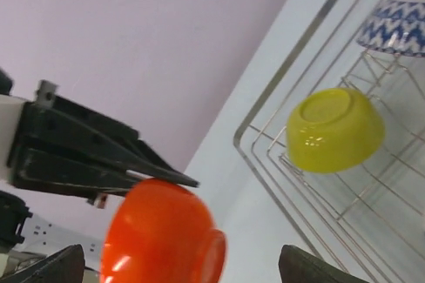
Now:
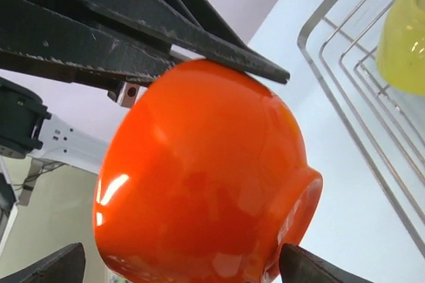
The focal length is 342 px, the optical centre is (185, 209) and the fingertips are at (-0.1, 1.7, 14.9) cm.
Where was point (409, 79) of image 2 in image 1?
[311, 163]
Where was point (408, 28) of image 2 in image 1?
[301, 131]
